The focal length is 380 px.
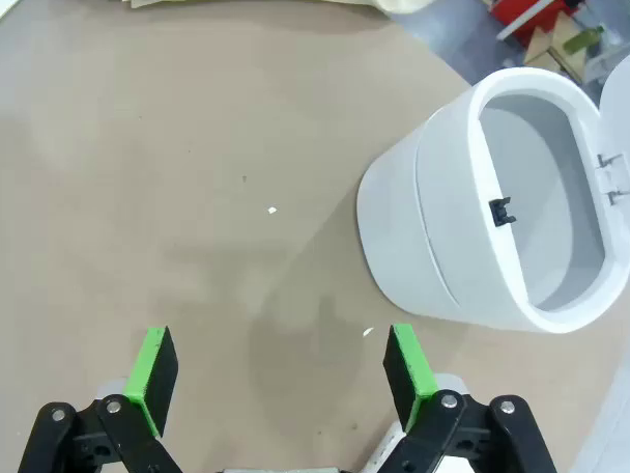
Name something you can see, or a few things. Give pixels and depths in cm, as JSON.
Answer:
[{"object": "white tub-like container", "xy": [458, 237], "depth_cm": 15.9}]

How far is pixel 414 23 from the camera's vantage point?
4.598 ft

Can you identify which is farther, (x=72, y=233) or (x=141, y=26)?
(x=141, y=26)

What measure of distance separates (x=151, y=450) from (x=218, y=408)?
0.550 feet

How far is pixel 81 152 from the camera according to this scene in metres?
0.23

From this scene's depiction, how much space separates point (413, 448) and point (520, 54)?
203.3 cm

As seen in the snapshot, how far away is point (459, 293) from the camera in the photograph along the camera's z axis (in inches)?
6.96

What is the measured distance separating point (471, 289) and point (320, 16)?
0.25 m

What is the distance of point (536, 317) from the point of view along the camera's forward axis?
14.5 cm

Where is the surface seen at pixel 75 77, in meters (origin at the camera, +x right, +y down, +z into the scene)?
(-0.182, -0.122, 0.228)

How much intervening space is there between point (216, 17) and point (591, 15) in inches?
78.60

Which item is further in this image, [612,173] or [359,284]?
[359,284]

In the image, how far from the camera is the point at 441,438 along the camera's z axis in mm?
84

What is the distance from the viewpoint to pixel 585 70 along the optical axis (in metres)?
1.21

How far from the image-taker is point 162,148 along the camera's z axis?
24.0 centimetres

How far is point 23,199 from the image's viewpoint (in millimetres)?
211

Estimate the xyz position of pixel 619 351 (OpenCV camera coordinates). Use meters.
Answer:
(0.375, 0.138, 0.339)
